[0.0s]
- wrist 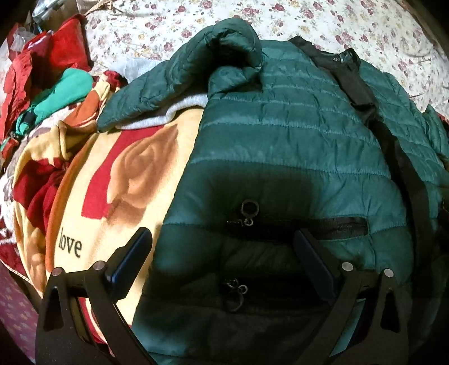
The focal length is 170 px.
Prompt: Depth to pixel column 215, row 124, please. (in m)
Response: 0.160 m

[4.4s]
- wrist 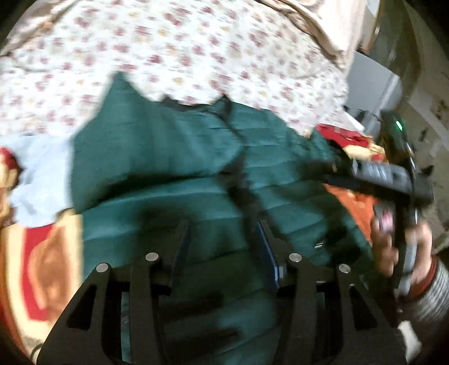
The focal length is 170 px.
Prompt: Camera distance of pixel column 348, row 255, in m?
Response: 0.216 m

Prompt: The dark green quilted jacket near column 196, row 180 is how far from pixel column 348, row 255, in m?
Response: 0.288 m

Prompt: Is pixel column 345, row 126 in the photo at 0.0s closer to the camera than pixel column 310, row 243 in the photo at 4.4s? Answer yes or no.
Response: Yes

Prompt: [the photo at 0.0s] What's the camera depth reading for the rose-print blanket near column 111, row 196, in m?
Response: 0.158 m

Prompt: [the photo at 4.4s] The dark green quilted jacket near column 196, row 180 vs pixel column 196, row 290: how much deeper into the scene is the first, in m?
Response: 0.110 m

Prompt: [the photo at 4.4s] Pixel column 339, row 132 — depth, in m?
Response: 0.559 m

